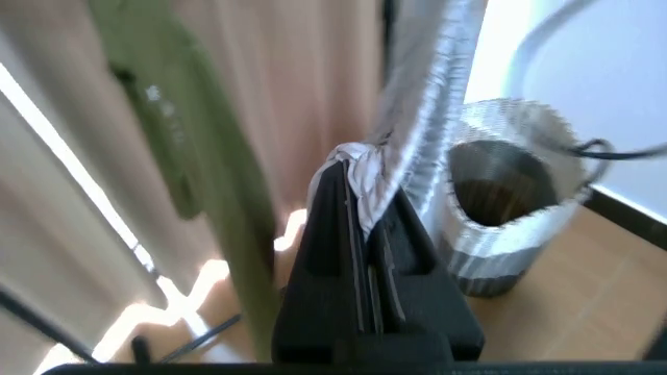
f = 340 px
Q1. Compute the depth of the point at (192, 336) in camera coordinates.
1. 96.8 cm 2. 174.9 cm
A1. 1. 96.8 cm

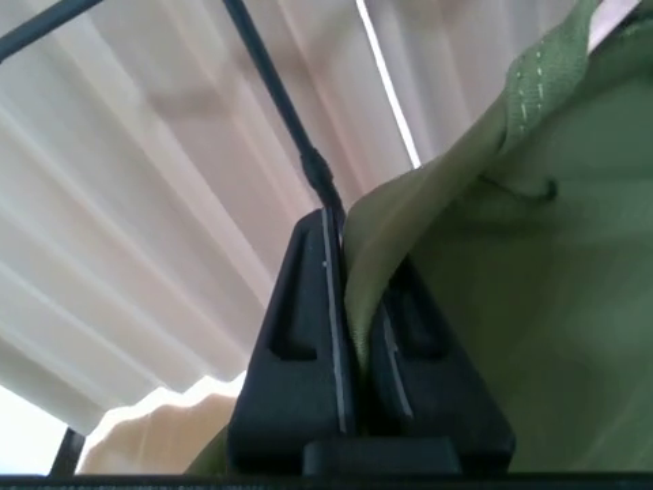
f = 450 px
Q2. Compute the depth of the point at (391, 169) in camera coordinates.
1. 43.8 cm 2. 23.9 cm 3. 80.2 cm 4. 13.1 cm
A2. 3. 80.2 cm

